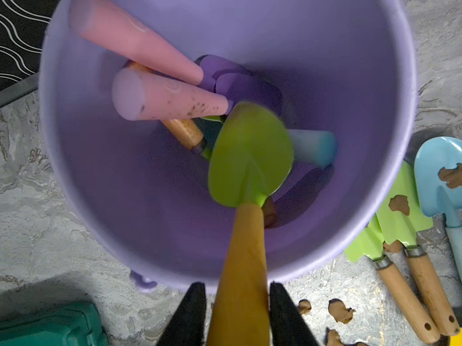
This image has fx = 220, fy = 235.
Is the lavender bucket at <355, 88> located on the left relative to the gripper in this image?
no
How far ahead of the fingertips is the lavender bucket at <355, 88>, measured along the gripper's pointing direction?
8.9 cm
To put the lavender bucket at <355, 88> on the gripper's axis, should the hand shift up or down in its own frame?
up
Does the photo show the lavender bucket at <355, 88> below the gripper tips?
no
